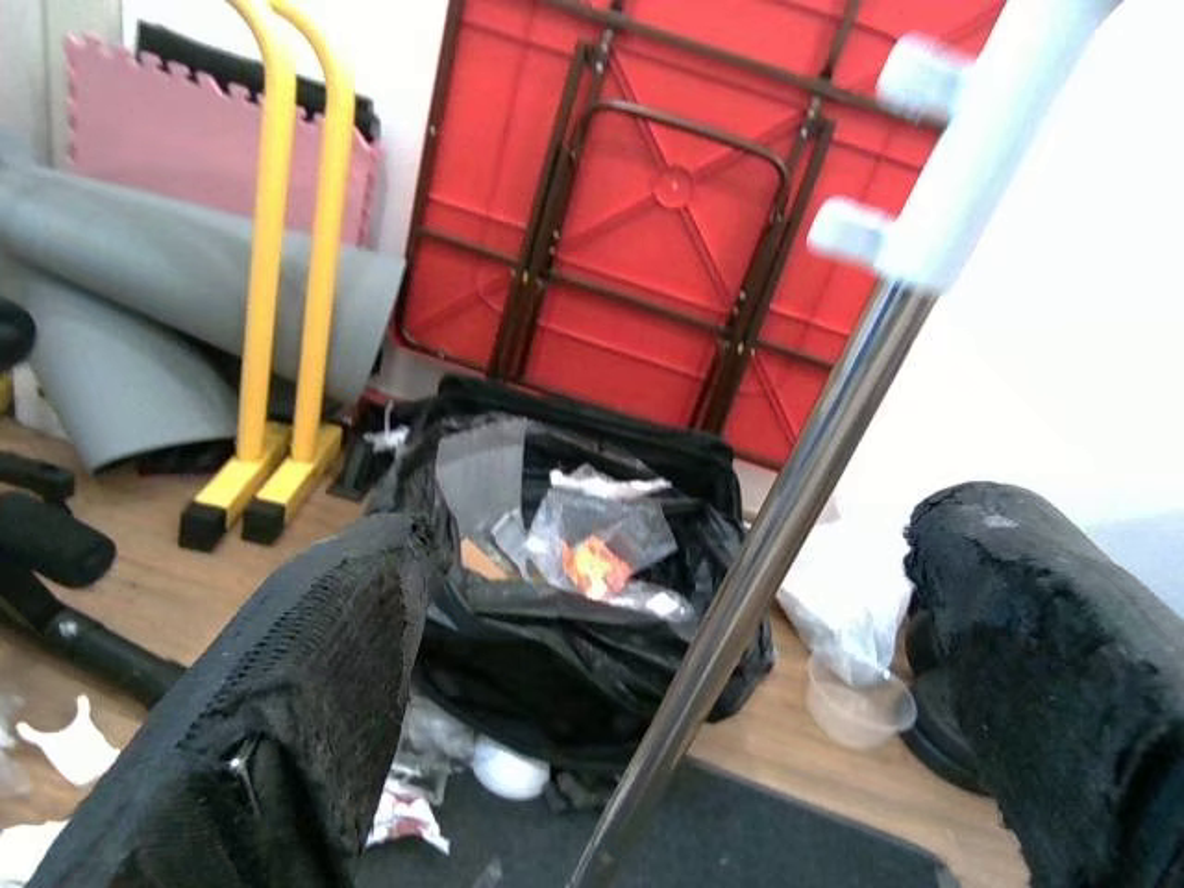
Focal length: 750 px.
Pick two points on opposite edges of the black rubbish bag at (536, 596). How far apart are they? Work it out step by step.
Physical span ≈ 46.5 cm
Opposite edges: (501, 740), (584, 406)
Apparent span = √((584 - 501)² + (740 - 406)²) = 344 px
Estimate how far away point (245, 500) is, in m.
1.148
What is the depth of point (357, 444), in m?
1.317
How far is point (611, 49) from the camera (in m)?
1.160
